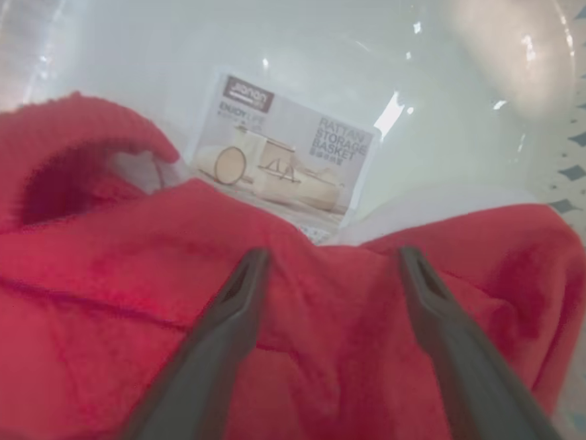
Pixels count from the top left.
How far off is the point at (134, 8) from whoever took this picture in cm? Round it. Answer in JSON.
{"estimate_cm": 14}
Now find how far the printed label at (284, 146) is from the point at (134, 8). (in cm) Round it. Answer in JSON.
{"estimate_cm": 8}
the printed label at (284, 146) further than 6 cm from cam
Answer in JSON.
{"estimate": true}
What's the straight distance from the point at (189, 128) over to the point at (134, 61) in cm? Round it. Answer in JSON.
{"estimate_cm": 3}
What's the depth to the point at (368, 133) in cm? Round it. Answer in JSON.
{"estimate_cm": 14}
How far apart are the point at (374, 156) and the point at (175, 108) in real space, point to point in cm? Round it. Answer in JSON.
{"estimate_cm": 9}
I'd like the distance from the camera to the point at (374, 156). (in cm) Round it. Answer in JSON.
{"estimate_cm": 15}
